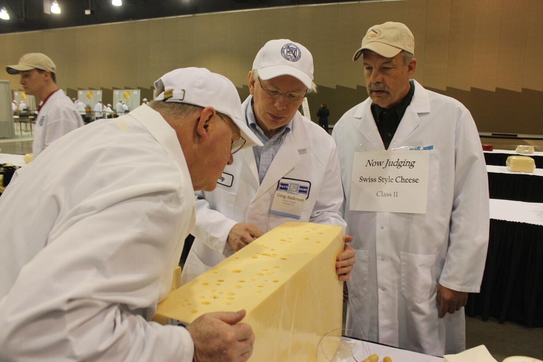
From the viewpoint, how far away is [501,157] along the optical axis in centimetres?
550

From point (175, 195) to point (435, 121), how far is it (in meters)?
1.37

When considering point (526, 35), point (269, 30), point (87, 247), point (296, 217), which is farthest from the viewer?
point (269, 30)

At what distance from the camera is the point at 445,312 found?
166cm

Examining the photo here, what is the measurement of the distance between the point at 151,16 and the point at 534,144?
14.2m

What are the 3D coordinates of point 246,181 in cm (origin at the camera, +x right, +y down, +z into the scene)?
(-10, 0, 154)

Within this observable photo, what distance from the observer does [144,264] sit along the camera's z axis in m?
0.59

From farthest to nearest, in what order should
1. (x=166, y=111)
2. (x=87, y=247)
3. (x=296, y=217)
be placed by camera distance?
(x=296, y=217) → (x=166, y=111) → (x=87, y=247)

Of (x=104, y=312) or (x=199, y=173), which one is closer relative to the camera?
(x=104, y=312)

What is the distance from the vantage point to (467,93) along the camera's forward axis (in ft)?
41.3

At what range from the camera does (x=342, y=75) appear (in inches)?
549

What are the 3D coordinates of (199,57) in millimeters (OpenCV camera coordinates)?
(-2889, -4930, 15922)

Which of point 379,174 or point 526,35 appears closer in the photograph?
point 379,174

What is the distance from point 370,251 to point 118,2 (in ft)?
44.1

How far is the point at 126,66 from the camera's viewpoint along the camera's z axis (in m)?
17.2

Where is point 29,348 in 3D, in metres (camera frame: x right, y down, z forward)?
(-0.30, 0.21, 0.49)

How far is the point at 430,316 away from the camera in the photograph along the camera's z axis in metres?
1.68

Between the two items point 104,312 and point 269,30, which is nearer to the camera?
point 104,312

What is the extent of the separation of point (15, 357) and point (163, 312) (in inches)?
9.7

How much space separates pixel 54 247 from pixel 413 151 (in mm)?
1484

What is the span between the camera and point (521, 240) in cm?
269

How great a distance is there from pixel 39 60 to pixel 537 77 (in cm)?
1315

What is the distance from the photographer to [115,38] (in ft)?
56.1
